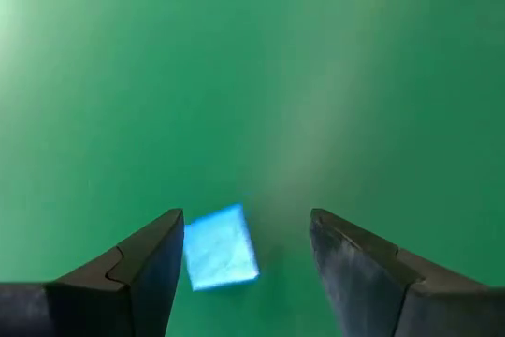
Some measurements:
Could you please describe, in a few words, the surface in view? A smooth green surface
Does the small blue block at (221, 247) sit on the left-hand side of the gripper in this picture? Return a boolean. True
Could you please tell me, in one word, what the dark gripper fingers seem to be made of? Plastic
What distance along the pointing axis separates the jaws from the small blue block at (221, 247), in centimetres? 1.6 cm
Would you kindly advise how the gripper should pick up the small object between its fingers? Align the fingers with two opposite sides of it, then close them gently.
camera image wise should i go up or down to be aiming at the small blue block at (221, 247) Down
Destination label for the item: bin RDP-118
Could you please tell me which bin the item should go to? The item should go to bin RDP-118.
